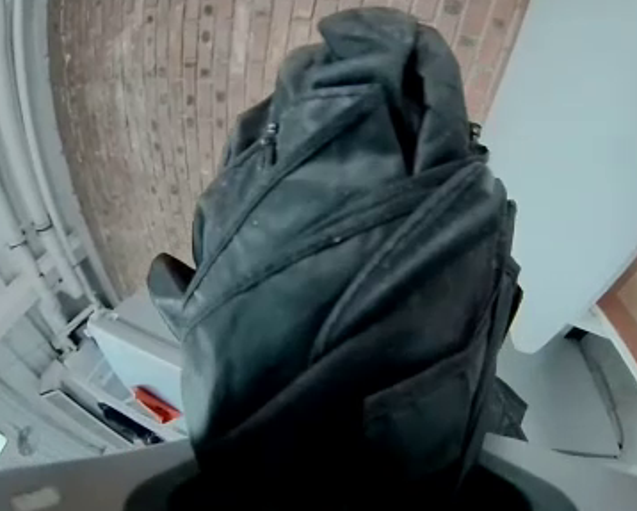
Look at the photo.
Is the surface at (157,150) nearer the camera than the surface at (525,105), or is it the reverse? Reply in plain English. The surface at (525,105) is nearer.
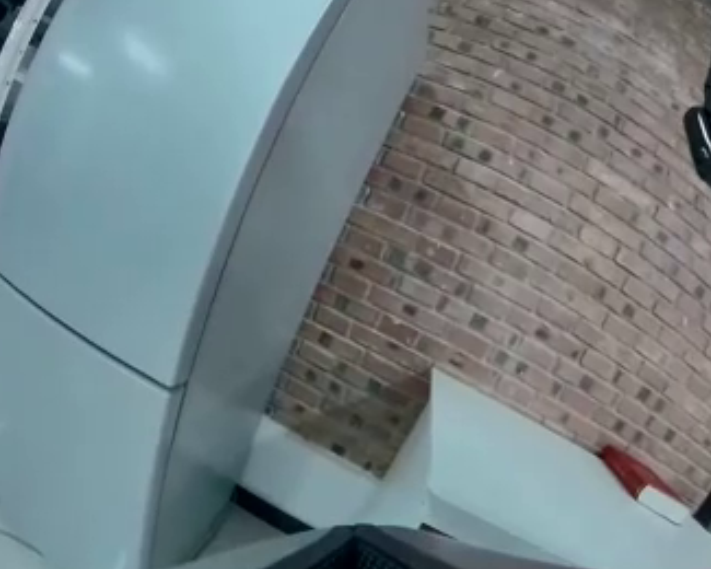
Is the surface at (445,145) nearer the camera than the surface at (180,338), or is it the reverse? Reply in plain English. The surface at (180,338) is nearer.
